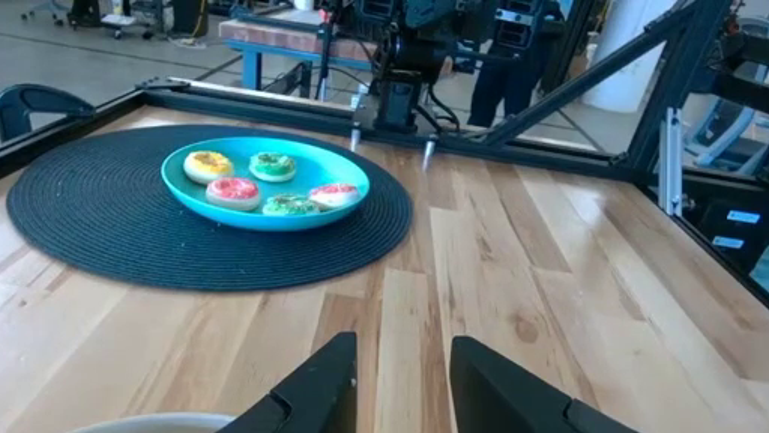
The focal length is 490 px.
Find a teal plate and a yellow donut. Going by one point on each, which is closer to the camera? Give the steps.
Teal plate: at (325, 167), depth ≈ 54.7 cm
Yellow donut: at (208, 166), depth ≈ 49.6 cm
Comparison: 49.6 < 54.7
Closer to the camera: yellow donut
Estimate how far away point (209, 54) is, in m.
4.649
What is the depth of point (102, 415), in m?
0.252
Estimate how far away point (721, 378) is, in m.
0.354
